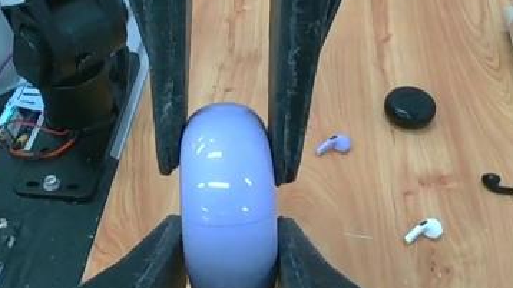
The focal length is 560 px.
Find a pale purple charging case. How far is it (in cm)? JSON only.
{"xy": [224, 166], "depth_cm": 11.4}
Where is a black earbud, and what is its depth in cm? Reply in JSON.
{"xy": [492, 181], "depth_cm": 48.4}
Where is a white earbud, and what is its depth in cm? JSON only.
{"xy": [432, 228], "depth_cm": 44.7}
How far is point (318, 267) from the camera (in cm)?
10.6
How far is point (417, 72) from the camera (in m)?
0.596
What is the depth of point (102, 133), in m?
0.515
